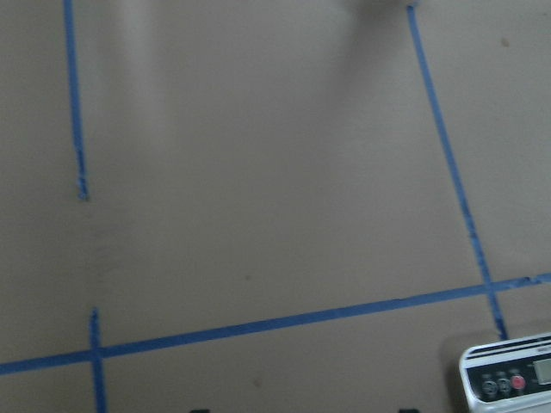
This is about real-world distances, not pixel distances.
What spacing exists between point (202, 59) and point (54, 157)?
191 millimetres

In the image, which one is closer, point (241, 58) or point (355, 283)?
point (355, 283)

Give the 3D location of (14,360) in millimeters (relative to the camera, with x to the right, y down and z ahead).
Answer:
(-240, 140, 366)

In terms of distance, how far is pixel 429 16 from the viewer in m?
0.496

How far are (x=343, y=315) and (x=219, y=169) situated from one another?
199 mm

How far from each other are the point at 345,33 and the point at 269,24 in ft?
0.300

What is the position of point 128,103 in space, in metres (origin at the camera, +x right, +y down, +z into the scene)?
(-0.160, -0.114, 0.434)

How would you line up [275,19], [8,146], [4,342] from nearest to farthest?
[4,342], [8,146], [275,19]

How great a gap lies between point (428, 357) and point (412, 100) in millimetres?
284

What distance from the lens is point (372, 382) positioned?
15.38 inches

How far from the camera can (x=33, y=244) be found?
39.1 cm

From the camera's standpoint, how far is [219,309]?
1.292 ft

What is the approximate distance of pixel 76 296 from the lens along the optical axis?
38.4 cm

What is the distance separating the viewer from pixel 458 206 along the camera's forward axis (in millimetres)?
442

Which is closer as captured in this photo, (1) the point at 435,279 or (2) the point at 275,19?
(1) the point at 435,279

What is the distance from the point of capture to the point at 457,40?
1.613 ft

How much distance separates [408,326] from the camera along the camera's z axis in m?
0.407

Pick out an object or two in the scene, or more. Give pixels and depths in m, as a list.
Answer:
- scale (508, 378): 0.382 m
